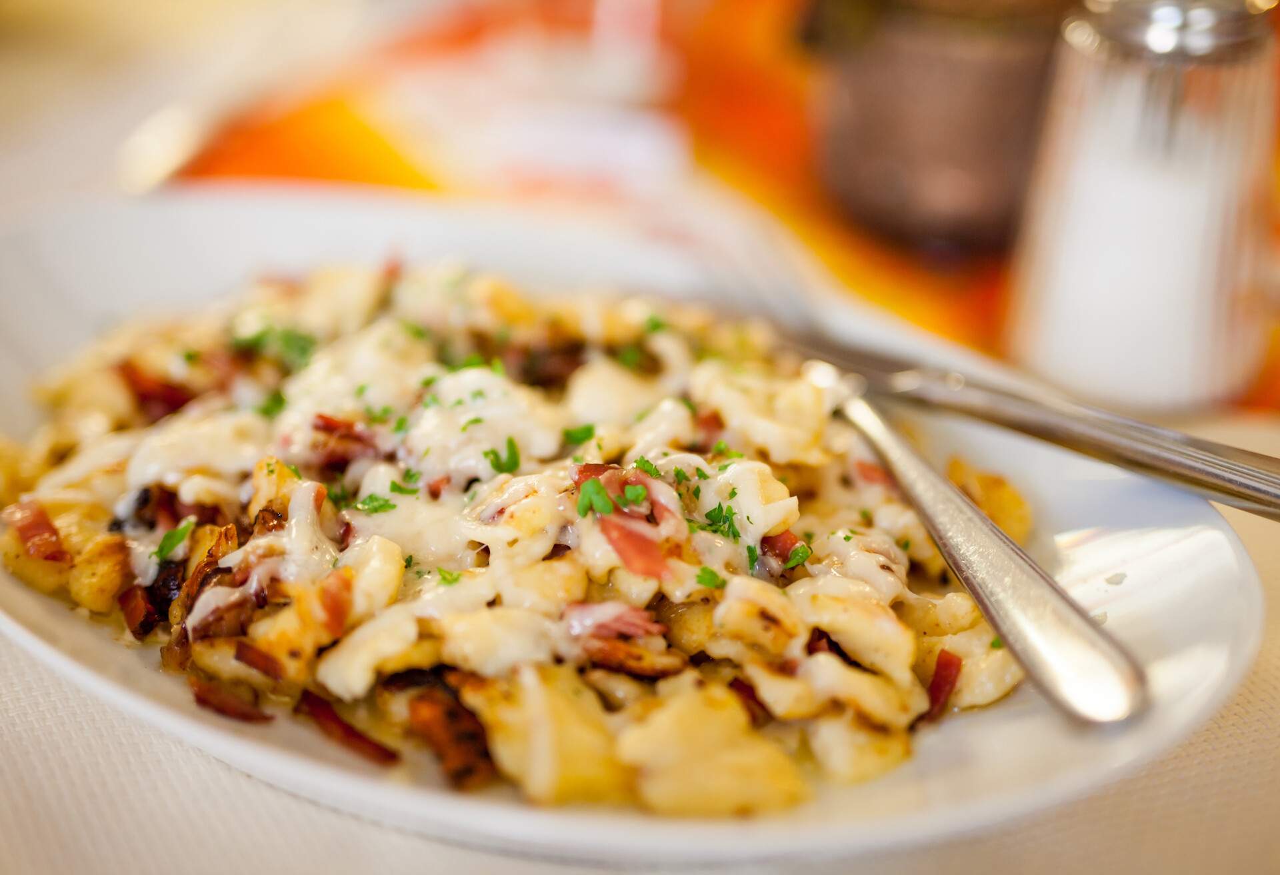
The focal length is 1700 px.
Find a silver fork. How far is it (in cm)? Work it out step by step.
Location: (969, 534)
Edges: (723, 246), (1123, 719)
Size in pixels = sqrt((1123 - 723)**2 + (719 - 246)**2) = 619 px
Actual size ~ 13.1 cm
Distance from the camera = focal length * actual size / size in pixels = 1700 * 13.1 / 619 = 36.0 cm
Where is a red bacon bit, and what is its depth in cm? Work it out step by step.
Location: (343, 730)
Edges: (300, 698), (391, 763)
Size in pixels = sqrt((391 - 300)**2 + (763 - 698)**2) = 112 px
Actual size ~ 2.3 cm
Distance from the camera = focal length * actual size / size in pixels = 1700 * 2.3 / 112 = 34.9 cm
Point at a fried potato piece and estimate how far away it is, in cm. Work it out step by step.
Location: (708, 757)
Edges: (623, 731), (807, 788)
Size in pixels = sqrt((807 - 623)**2 + (788 - 731)**2) = 193 px
Actual size ~ 3.7 cm
Distance from the camera = focal length * actual size / size in pixels = 1700 * 3.7 / 193 = 32.6 cm
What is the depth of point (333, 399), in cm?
42.5
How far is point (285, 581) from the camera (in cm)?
36.2
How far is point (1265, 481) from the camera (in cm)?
37.3
